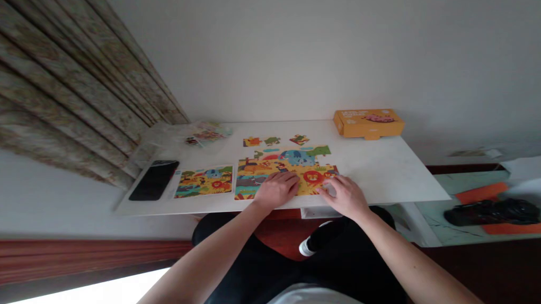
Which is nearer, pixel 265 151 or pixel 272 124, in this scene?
pixel 265 151

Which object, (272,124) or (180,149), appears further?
(272,124)

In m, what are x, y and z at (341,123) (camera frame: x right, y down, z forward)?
(0.266, -0.139, 0.586)

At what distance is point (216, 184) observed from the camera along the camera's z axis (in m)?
0.500

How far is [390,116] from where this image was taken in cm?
58.1

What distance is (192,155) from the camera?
0.586m

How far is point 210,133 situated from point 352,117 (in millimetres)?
535

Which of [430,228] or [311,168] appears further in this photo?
[430,228]

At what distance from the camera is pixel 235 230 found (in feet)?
1.095

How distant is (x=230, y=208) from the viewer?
45.1 centimetres

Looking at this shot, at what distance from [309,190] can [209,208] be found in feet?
0.897

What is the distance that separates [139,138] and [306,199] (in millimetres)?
546

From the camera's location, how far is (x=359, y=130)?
0.568m

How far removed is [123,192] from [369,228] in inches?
25.60

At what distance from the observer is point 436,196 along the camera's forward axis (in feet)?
1.368

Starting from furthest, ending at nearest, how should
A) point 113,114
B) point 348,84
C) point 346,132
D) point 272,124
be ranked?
point 348,84, point 272,124, point 346,132, point 113,114

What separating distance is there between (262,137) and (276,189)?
300 mm

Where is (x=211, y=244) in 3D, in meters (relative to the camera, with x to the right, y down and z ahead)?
(-0.102, 0.217, 0.304)

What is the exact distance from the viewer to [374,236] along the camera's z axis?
0.325 meters

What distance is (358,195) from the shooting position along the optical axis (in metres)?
0.372

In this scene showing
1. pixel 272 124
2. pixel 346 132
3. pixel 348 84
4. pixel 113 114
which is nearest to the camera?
pixel 113 114

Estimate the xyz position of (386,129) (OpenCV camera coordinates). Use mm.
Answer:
(428, -110, 565)

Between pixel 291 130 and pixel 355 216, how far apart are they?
449mm
